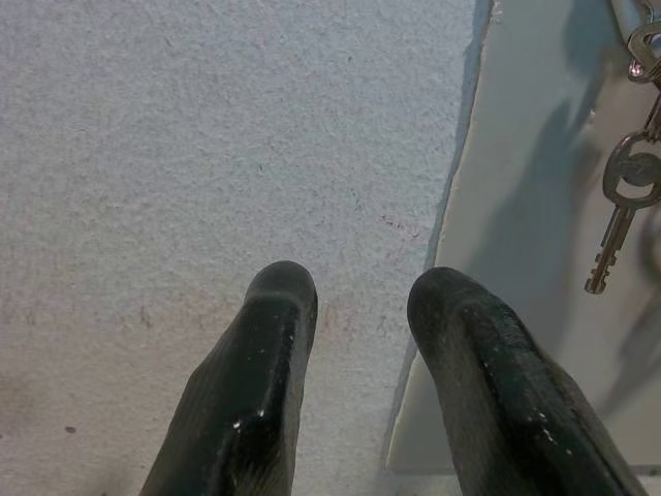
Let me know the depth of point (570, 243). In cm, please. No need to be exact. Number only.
16
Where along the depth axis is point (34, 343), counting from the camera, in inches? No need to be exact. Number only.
6
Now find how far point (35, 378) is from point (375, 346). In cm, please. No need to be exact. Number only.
13
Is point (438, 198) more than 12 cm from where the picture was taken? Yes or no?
yes
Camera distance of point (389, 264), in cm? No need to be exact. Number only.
16
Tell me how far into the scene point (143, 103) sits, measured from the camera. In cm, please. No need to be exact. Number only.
13
